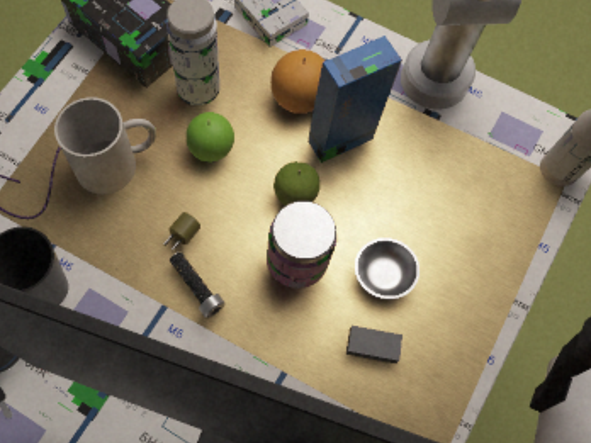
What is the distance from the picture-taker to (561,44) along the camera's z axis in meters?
1.895

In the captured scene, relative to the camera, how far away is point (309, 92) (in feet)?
2.768

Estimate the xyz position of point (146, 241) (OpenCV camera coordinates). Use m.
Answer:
(-0.195, 0.026, 0.806)

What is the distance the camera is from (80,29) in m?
0.923

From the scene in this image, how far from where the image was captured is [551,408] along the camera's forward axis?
52.9 cm

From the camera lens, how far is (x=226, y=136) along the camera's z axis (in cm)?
82.1

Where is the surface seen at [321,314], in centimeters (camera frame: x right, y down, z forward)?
(3.2, 11.7, 78.5)

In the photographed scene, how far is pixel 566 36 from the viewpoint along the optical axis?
190.8 cm

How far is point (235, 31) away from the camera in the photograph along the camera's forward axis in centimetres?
95.2

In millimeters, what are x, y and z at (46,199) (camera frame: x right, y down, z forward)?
(-332, -30, 816)

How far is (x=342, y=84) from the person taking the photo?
0.720 m

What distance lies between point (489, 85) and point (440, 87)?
3.70 inches

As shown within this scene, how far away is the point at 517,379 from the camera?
1.492 m
